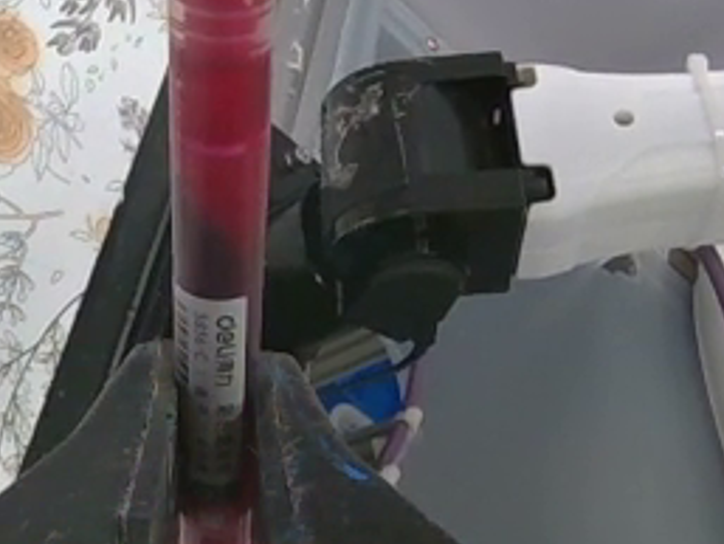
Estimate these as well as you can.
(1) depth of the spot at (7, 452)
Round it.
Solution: 36 cm
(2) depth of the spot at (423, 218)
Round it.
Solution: 37 cm
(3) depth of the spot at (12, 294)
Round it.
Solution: 39 cm
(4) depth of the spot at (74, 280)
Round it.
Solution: 41 cm
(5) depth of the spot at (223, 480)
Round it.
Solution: 13 cm
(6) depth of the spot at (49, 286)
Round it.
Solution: 40 cm
